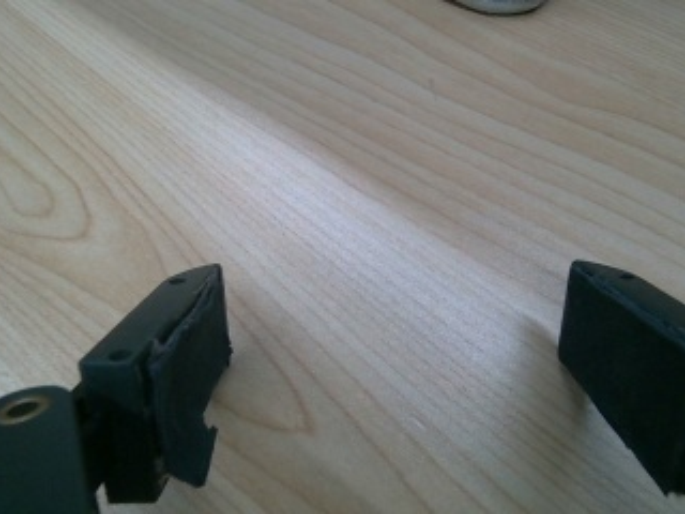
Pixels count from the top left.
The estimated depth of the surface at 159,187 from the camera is 131 millimetres.
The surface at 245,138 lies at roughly 138 millimetres from the camera.
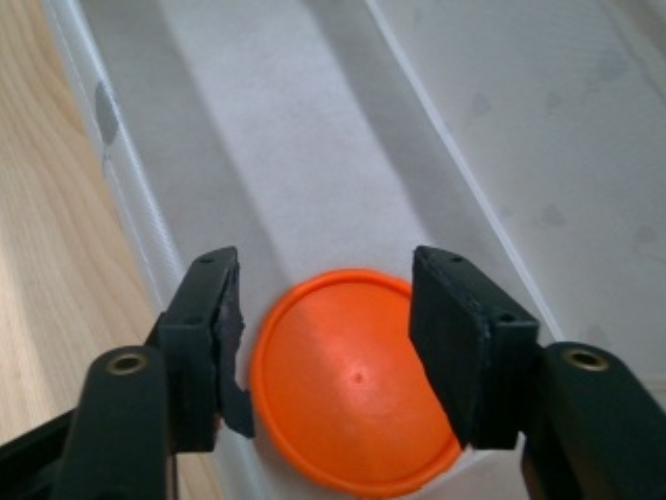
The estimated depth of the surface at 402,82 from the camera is 412 millimetres.
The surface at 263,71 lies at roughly 378 millimetres from the camera.
